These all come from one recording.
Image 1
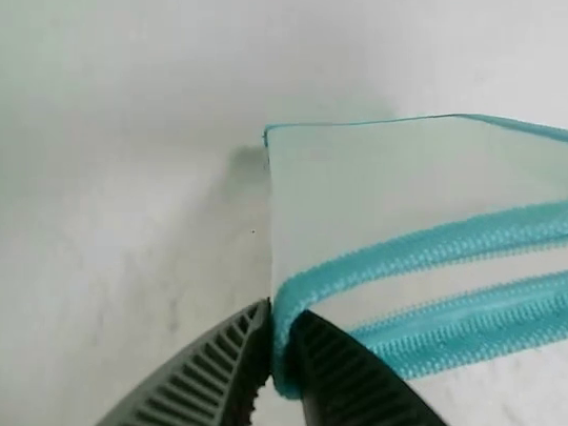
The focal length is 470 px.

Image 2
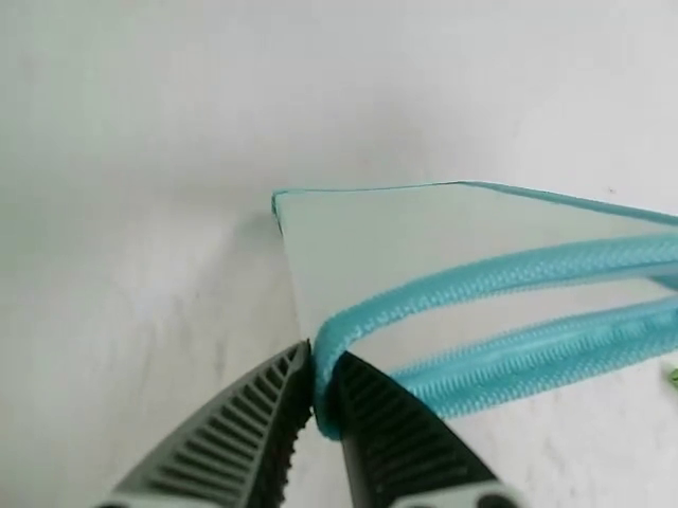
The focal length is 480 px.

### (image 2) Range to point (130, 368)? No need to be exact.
About 0.30 m from the camera.

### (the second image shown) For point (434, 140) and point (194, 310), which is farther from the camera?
Point (434, 140) is further.

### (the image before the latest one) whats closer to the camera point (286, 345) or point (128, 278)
Point (286, 345), by the look of it.

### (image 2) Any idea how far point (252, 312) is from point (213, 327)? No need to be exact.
roughly 0.03 m

